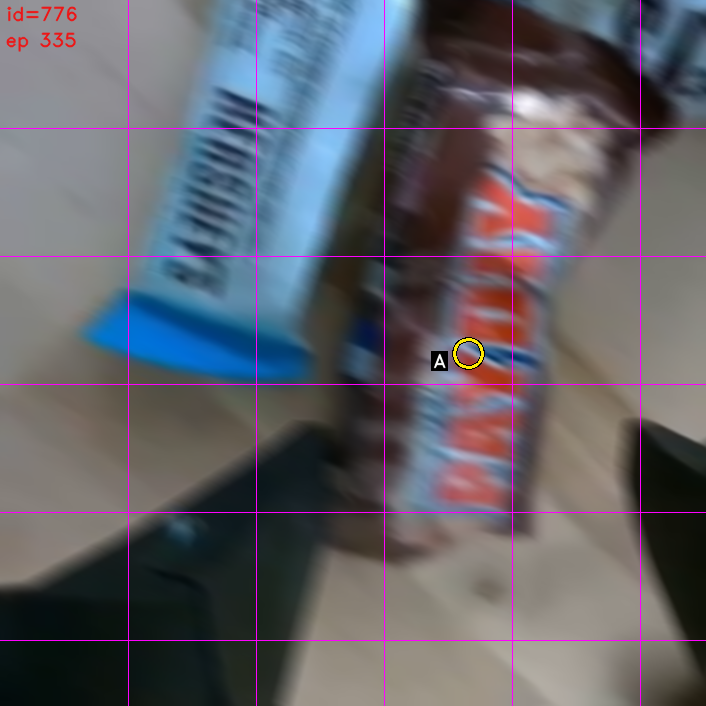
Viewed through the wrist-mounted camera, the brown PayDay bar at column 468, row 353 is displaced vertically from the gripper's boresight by 2.2cm up.
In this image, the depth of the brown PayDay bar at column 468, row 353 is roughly 9.5cm.
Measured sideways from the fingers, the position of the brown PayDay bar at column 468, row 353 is 0.6cm to the left.
